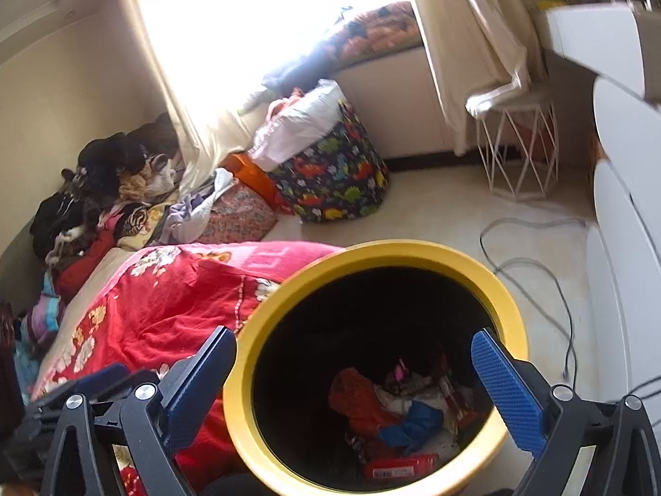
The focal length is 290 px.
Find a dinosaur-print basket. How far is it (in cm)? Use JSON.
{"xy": [338, 178], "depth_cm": 126.9}
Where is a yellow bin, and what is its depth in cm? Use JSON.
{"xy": [373, 305], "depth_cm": 36.4}
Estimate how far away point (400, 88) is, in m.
1.264
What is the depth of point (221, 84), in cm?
159.3
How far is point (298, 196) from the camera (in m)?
1.384
